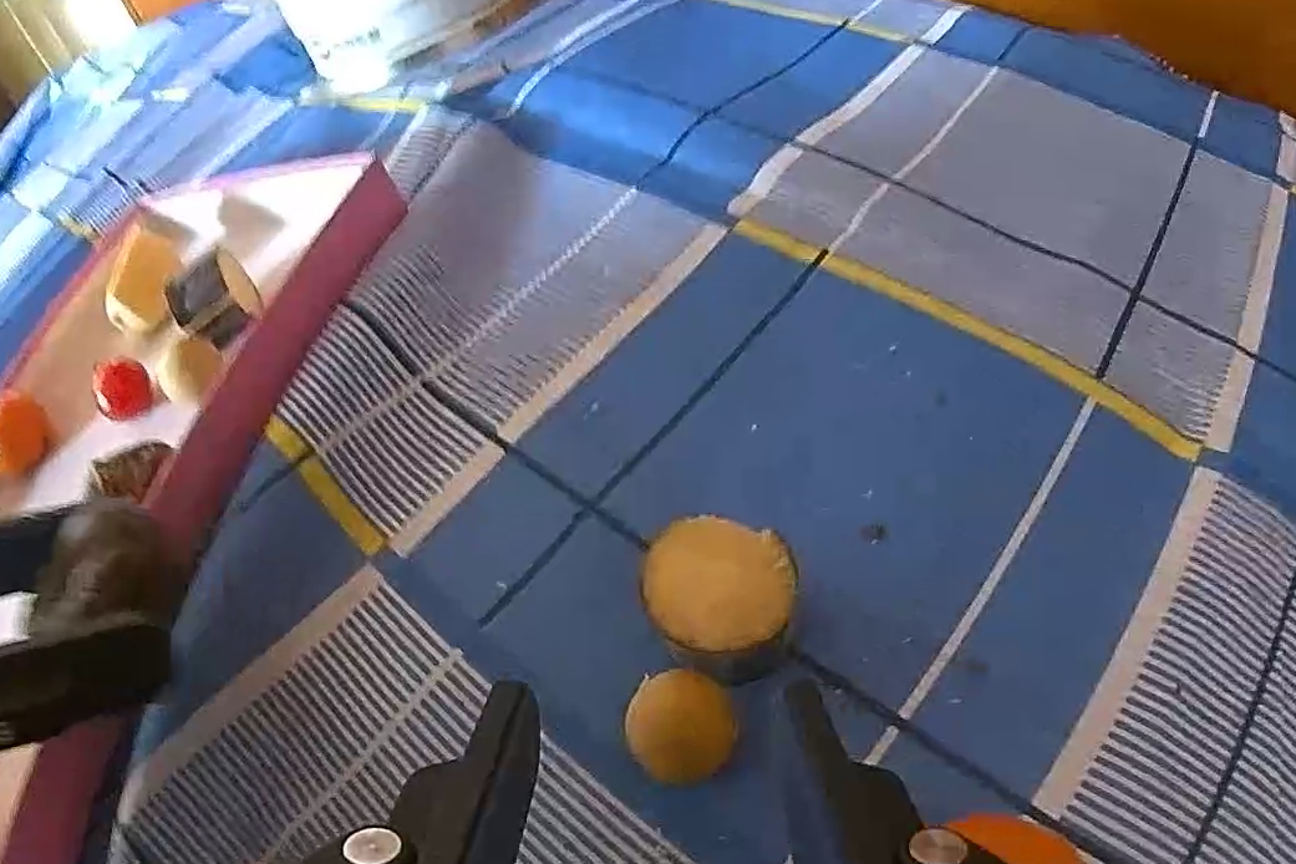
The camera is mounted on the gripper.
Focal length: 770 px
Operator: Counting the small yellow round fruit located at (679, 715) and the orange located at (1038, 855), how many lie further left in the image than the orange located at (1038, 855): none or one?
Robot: one
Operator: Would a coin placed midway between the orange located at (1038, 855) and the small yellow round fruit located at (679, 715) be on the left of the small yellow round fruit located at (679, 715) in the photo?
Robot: no
